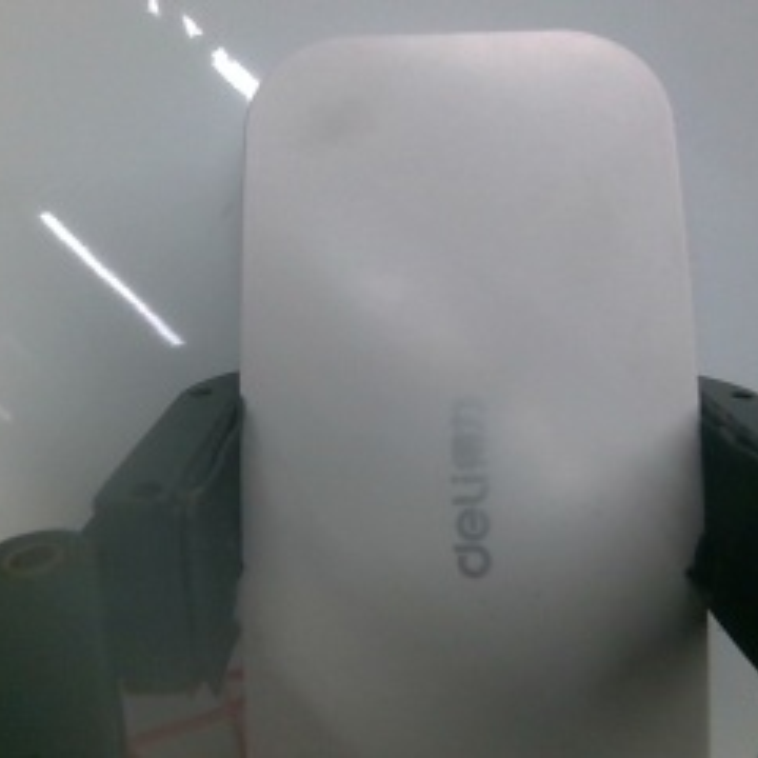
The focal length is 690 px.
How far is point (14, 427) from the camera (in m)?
0.126
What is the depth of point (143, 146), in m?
0.129
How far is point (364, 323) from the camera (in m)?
0.089
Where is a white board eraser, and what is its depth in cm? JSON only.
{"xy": [472, 617], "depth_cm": 8.5}
